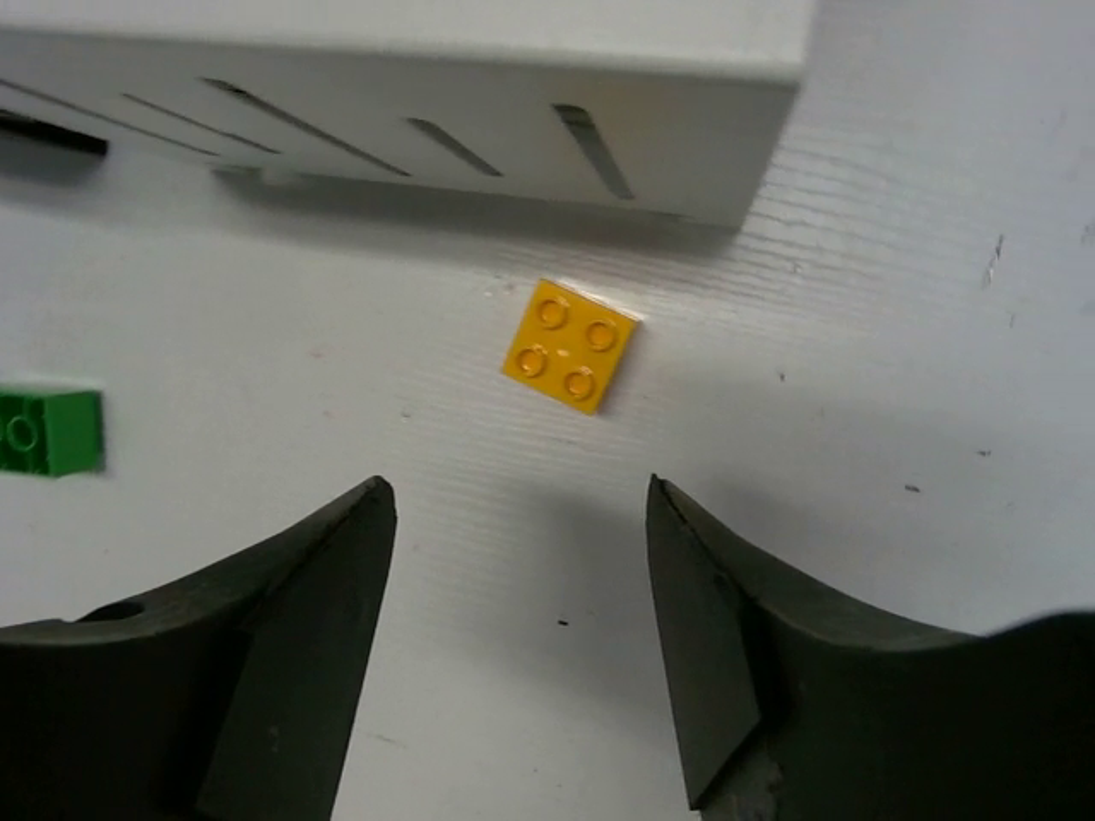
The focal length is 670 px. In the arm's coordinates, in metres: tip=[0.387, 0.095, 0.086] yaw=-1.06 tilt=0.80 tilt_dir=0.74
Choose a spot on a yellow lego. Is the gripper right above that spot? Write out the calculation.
Yellow lego: pixel (568, 346)
Spot straight below the gripper: (582, 445)
Gap right in the image ~ -0.001 m
Gap up in the image ~ 0.033 m
Image right, in the arm's axes = (cos(yaw), sin(yaw)) = (cos(-1.06), sin(-1.06)) = (0.489, -0.872)
Image up, in the arm's axes = (-sin(yaw), cos(yaw)) = (0.872, 0.489)
Move = gap right * image right + gap up * image up = -0.001 * (0.489, -0.872) + 0.033 * (0.872, 0.489) = (0.028, 0.017) m
Goal = tip + move = (0.387, 0.095) + (0.028, 0.017) = (0.415, 0.112) m
Length of the move = sqrt(0.028**2 + 0.017**2) = 0.033 m
Lined up (within 0.02 m)? 0.033 >= 0.02, so no
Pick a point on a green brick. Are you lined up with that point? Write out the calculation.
Green brick: pixel (52, 428)
Spot straight below the gripper: (582, 445)
Gap right in the image ~ -0.197 m
Gap up in the image ~ 0.000 m
Image right, in the arm's axes = (cos(yaw), sin(yaw)) = (cos(-1.06), sin(-1.06)) = (0.489, -0.872)
Image up, in the arm's axes = (-sin(yaw), cos(yaw)) = (0.872, 0.489)
Move = gap right * image right + gap up * image up = -0.197 * (0.489, -0.872) + 0.000 * (0.872, 0.489) = (-0.096, 0.172) m
Goal = tip + move = (0.387, 0.095) + (-0.096, 0.172) = (0.291, 0.267) m
Length of the move = sqrt((-0.096)**2 + 0.172**2) = 0.197 m
Lined up (within 0.02 m)? 0.197 >= 0.02, so no
